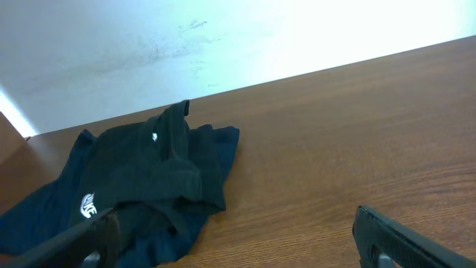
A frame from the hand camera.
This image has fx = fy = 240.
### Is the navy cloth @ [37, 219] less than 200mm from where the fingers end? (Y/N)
N.

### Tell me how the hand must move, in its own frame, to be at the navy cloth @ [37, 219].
Left by 264mm, then down by 166mm, then forward by 161mm.

